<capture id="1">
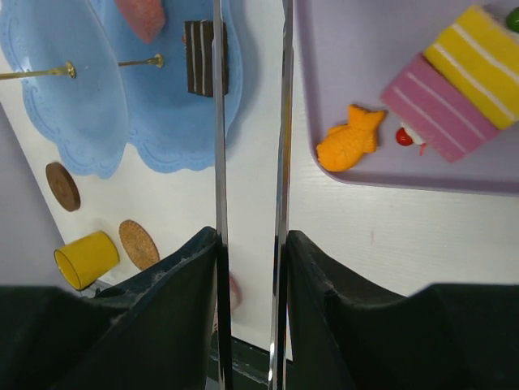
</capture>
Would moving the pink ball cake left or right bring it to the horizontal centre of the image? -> left
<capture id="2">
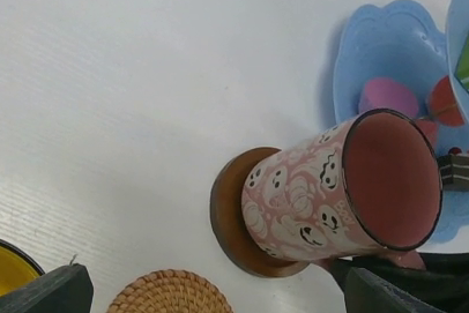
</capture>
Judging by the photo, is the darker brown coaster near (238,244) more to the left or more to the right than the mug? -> left
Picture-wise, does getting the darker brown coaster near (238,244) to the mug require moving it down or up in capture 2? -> up
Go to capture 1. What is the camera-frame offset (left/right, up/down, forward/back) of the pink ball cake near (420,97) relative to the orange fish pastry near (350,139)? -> right 0.027 metres, up 0.017 metres, back 0.054 metres
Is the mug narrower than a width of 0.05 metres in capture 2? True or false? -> false
